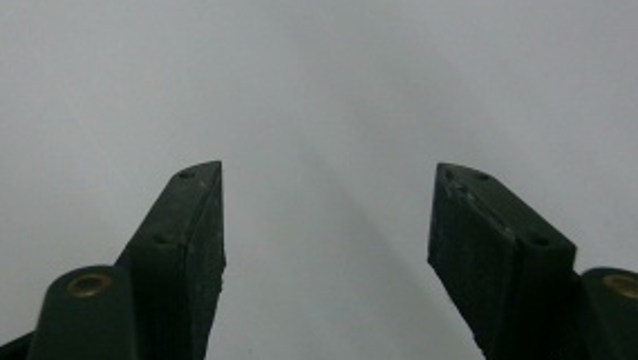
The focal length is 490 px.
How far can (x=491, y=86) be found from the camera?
20.6cm

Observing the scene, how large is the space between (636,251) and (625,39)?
90 millimetres

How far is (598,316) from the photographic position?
68 mm

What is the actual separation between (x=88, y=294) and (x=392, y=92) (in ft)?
0.519

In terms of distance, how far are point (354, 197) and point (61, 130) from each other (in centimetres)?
12.1

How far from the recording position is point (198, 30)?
199 mm

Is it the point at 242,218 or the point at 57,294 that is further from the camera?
the point at 242,218

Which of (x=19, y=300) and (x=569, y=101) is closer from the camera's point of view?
(x=19, y=300)

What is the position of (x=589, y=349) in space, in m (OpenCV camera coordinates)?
(0.036, 0.023, 0.068)

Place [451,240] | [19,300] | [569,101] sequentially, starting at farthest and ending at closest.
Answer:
[569,101] → [19,300] → [451,240]

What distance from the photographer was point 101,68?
7.65 inches

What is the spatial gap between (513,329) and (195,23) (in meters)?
0.171

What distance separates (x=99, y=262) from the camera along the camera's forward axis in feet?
0.604

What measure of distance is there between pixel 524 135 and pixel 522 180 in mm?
19

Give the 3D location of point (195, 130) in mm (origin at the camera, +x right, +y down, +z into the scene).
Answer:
(-50, -20, 193)

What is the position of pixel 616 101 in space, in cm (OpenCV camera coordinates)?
(12.3, -3.3, 20.9)

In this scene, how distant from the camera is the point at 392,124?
0.200m

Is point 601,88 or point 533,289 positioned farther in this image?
point 601,88

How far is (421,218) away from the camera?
0.195 meters

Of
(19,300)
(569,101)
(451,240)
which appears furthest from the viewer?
(569,101)

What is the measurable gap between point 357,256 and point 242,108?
0.075 metres

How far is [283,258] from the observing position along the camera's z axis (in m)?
0.188

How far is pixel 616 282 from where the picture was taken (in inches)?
2.94
